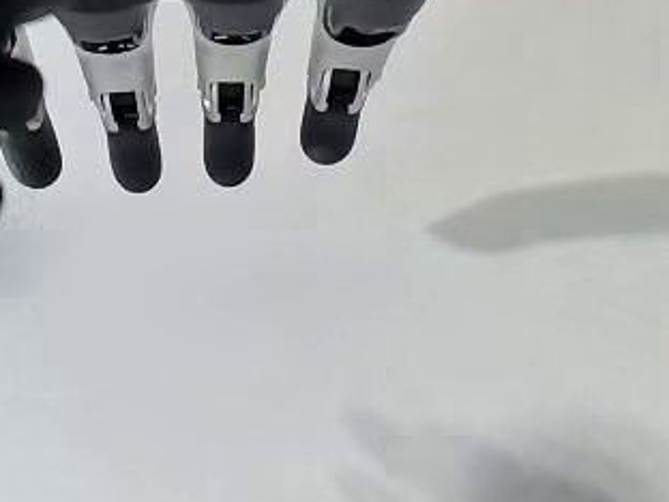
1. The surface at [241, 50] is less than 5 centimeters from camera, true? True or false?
false
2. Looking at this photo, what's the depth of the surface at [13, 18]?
Maybe 5.8 centimeters.
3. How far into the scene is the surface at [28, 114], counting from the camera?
6.5 centimeters from the camera.
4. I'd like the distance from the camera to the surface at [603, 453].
That's 30.4 centimeters.
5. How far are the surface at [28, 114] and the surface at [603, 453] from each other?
Straight line: 29.2 centimeters.
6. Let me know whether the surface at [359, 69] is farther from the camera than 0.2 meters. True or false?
false
